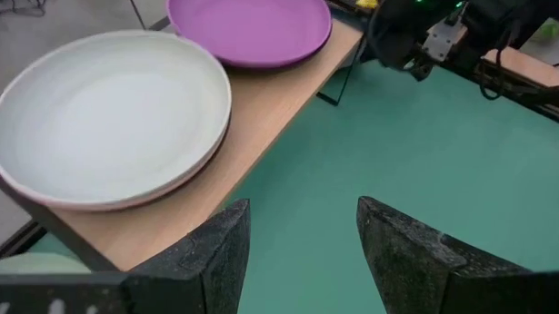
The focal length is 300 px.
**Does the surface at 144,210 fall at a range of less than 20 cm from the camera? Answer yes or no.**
no

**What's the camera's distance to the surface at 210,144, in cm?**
approximately 25.9 cm

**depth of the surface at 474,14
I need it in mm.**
approximately 499 mm

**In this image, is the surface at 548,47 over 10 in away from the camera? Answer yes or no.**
yes

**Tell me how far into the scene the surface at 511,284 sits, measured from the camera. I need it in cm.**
approximately 4.4 cm

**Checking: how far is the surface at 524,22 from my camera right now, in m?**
approximately 0.477 m

